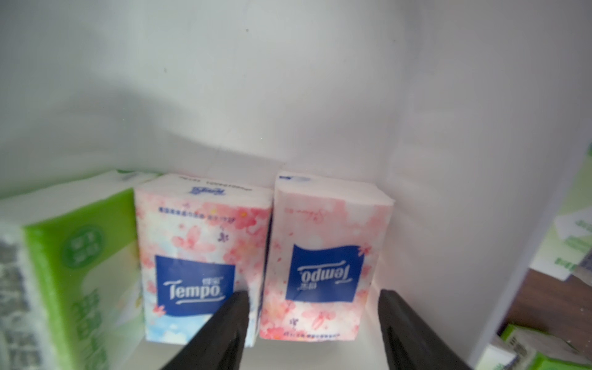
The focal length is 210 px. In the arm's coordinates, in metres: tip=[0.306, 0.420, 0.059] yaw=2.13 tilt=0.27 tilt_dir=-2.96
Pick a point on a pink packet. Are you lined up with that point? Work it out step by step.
Pink packet: pixel (323, 265)
Spot straight below the gripper: (312, 305)
Gap right in the picture ~ 0.003 m
Gap up in the picture ~ 0.020 m
Picture right, in the arm's axes = (cos(yaw), sin(yaw)) = (cos(2.13), sin(2.13)) = (-0.531, 0.848)
Picture up, in the arm's axes = (-sin(yaw), cos(yaw)) = (-0.848, -0.531)
Move = gap right * picture right + gap up * picture up = 0.003 * (-0.531, 0.848) + 0.020 * (-0.848, -0.531) = (-0.019, -0.008) m
New position = tip + move = (0.306, 0.420) + (-0.019, -0.008) = (0.287, 0.412) m
Distance to move = sqrt((-0.019)**2 + (-0.008)**2) = 0.021 m
Lined up (within 0.02 m)? 0.021 >= 0.02, so no
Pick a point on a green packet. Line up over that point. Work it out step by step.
Green packet: pixel (80, 256)
Spot straight below the gripper: (312, 305)
Gap right in the picture ~ -0.075 m
Gap up in the picture ~ 0.036 m
Picture right, in the arm's axes = (cos(yaw), sin(yaw)) = (cos(2.13), sin(2.13)) = (-0.531, 0.848)
Picture up, in the arm's axes = (-sin(yaw), cos(yaw)) = (-0.848, -0.531)
Move = gap right * picture right + gap up * picture up = -0.075 * (-0.531, 0.848) + 0.036 * (-0.848, -0.531) = (0.009, -0.083) m
New position = tip + move = (0.306, 0.420) + (0.009, -0.083) = (0.315, 0.337) m
Distance to move = sqrt(0.009**2 + (-0.083)**2) = 0.083 m
Lined up to begin with (within 0.02 m)? 0.083 >= 0.02, so no
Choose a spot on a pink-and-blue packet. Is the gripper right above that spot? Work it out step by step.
Pink-and-blue packet: pixel (198, 256)
Spot straight below the gripper: (312, 305)
Gap right in the picture ~ -0.047 m
Gap up in the picture ~ 0.027 m
Picture right, in the arm's axes = (cos(yaw), sin(yaw)) = (cos(2.13), sin(2.13)) = (-0.531, 0.848)
Picture up, in the arm's axes = (-sin(yaw), cos(yaw)) = (-0.848, -0.531)
Move = gap right * picture right + gap up * picture up = -0.047 * (-0.531, 0.848) + 0.027 * (-0.848, -0.531) = (0.002, -0.054) m
New position = tip + move = (0.306, 0.420) + (0.002, -0.054) = (0.308, 0.366) m
Distance to move = sqrt(0.002**2 + (-0.054)**2) = 0.054 m
Lined up (within 0.02 m)? 0.054 >= 0.02, so no
